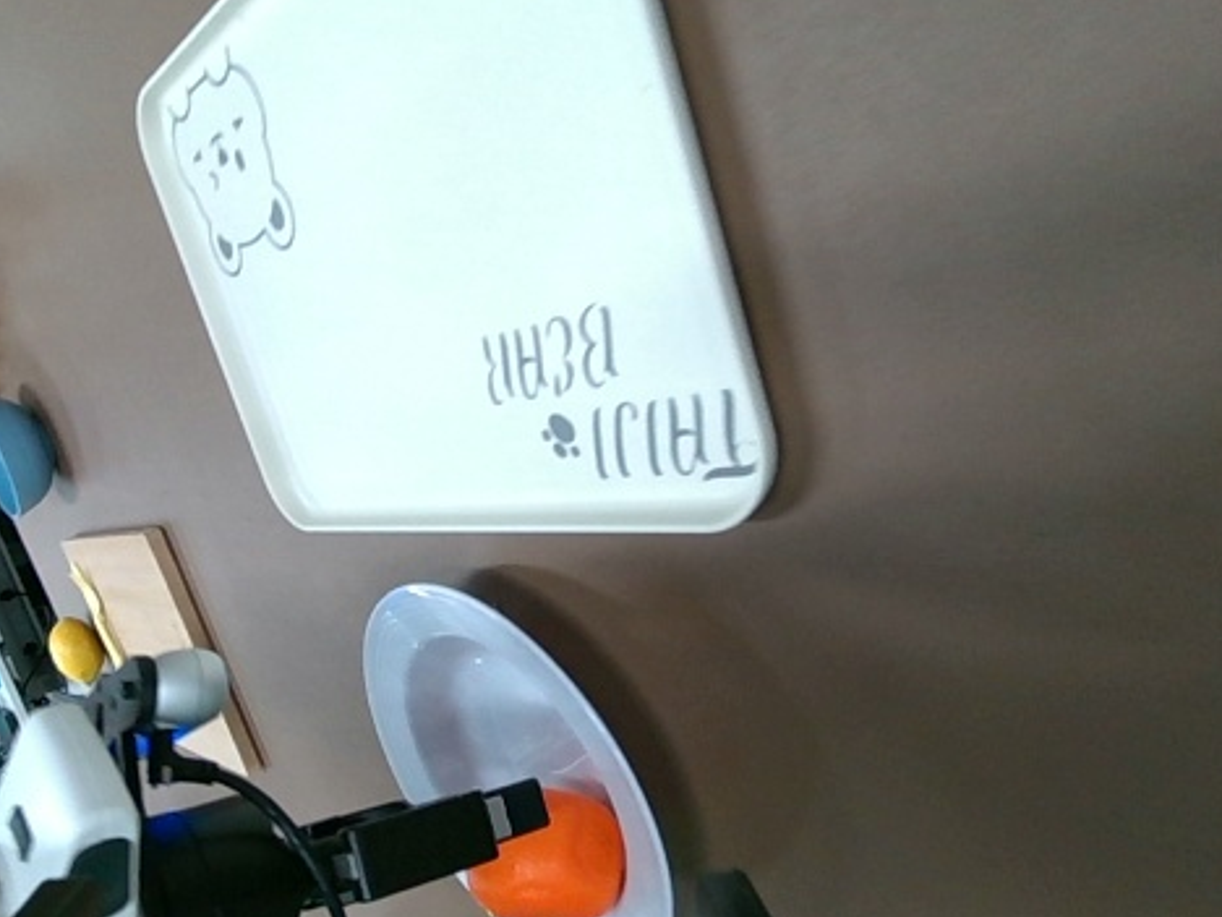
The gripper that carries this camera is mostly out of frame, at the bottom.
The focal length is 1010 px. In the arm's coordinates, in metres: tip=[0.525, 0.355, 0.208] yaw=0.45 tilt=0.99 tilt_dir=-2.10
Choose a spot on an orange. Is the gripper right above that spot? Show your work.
Orange: at (554, 879)
Spot straight below the gripper: (1016, 461)
Gap right in the image ≈ -0.111 m
Gap up in the image ≈ -0.253 m
Image right, in the arm's axes = (cos(yaw), sin(yaw)) = (cos(0.45), sin(0.45)) = (0.900, 0.435)
Image up, in the arm's axes = (-sin(yaw), cos(yaw)) = (-0.435, 0.900)
Move = gap right × image right + gap up × image up = -0.111 × (0.900, 0.435) + (-0.253) × (-0.435, 0.900) = (0.010, -0.276) m
Target = tip + move = (0.525, 0.355) + (0.010, -0.276) = (0.535, 0.079) m
Distance to move = √(0.010² + (-0.276)²) = 0.276 m
Lined up (within 0.02 m)? 0.276 ≥ 0.02, so no
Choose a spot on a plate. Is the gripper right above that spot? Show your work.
Plate: at (473, 709)
Spot straight below the gripper: (1016, 461)
Gap right in the image ≈ -0.212 m
Gap up in the image ≈ -0.245 m
Image right, in the arm's axes = (cos(yaw), sin(yaw)) = (cos(0.45), sin(0.45)) = (0.900, 0.435)
Image up, in the arm's axes = (-sin(yaw), cos(yaw)) = (-0.435, 0.900)
Move = gap right × image right + gap up × image up = -0.212 × (0.900, 0.435) + (-0.245) × (-0.435, 0.900) = (-0.084, -0.313) m
Target = tip + move = (0.525, 0.355) + (-0.084, -0.313) = (0.441, 0.042) m
Distance to move = √((-0.084)² + (-0.313)²) = 0.324 m
Lined up (within 0.02 m)? 0.324 ≥ 0.02, so no
